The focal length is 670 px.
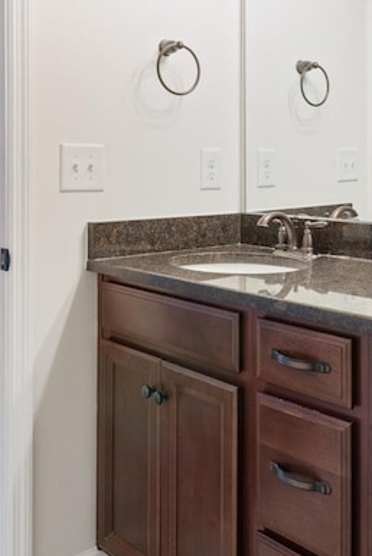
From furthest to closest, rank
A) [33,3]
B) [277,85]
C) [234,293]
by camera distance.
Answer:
[277,85] → [33,3] → [234,293]

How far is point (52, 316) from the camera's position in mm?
1876

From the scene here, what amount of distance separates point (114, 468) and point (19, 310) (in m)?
0.50

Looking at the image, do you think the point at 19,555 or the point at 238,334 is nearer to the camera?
the point at 238,334

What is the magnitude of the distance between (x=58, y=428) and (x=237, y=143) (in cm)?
100

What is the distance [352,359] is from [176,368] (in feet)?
1.77

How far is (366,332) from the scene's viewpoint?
116cm

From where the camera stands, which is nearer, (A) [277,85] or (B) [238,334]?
(B) [238,334]

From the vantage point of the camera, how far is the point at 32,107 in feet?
5.69

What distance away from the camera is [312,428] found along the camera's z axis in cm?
131

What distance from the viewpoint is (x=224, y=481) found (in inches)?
60.6

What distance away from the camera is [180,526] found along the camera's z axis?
5.56ft

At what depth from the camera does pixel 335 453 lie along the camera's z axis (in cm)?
126

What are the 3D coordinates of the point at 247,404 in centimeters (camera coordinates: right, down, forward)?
(14, 25, 147)

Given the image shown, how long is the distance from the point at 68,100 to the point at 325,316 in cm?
97

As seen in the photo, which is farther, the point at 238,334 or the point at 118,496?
the point at 118,496

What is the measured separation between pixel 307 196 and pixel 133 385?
765 mm

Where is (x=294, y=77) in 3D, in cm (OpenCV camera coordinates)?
(35, -65, 207)

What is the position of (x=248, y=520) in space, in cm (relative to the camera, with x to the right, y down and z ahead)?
(14, 49, 150)

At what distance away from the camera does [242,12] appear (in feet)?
6.95

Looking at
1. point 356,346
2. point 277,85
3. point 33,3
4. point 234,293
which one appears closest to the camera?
point 356,346

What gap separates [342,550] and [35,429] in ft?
2.98

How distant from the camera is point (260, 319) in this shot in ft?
4.59
